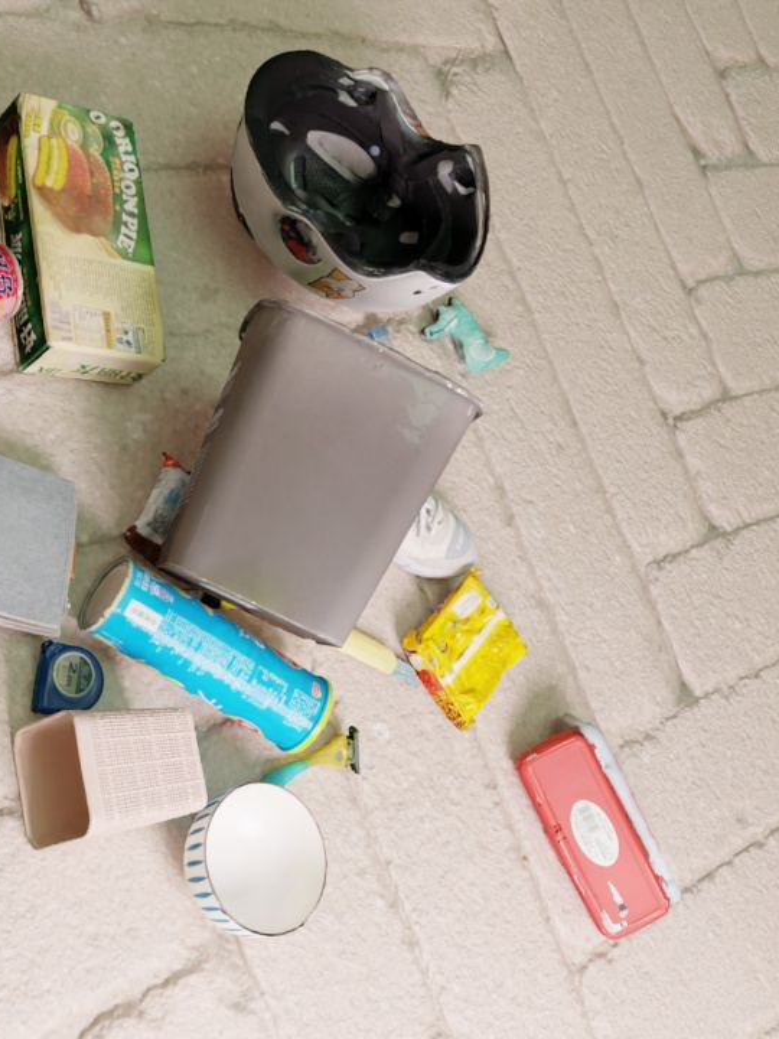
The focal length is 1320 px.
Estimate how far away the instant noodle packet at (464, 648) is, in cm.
126.8
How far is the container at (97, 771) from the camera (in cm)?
97.7
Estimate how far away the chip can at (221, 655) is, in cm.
107.0
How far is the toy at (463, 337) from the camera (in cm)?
142.7
